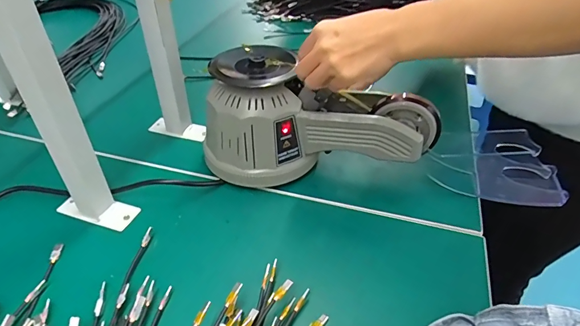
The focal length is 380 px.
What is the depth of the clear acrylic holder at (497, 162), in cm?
48.7
